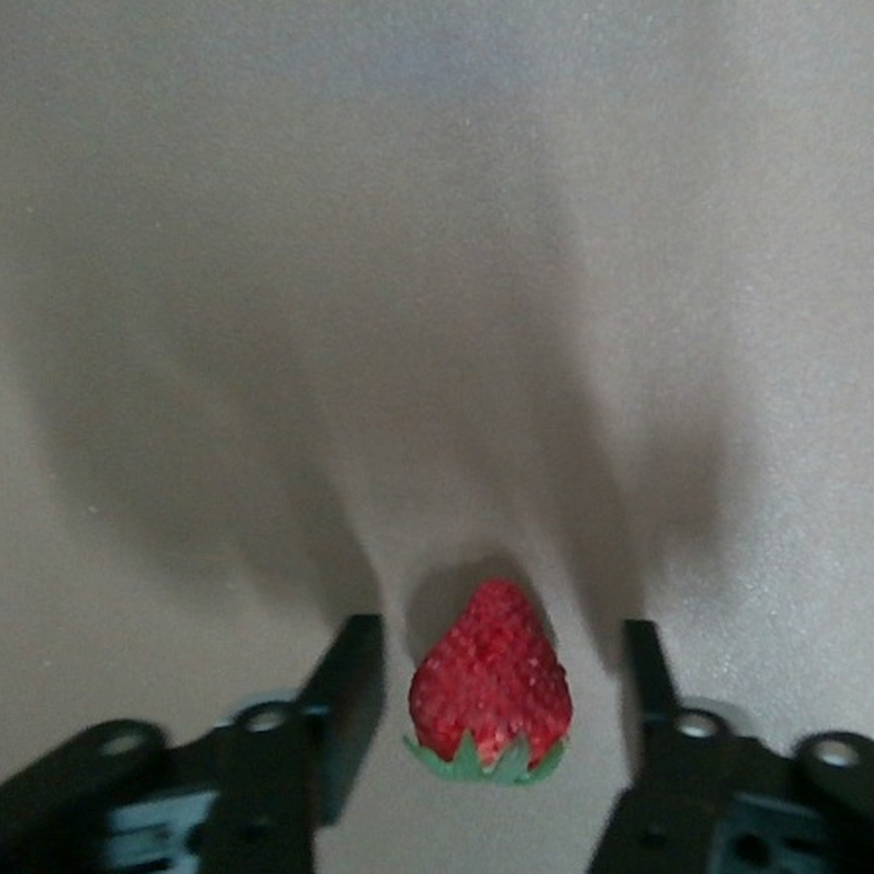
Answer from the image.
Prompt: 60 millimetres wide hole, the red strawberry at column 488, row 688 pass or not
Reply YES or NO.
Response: YES

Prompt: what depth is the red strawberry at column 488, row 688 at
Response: about 13.6 centimetres

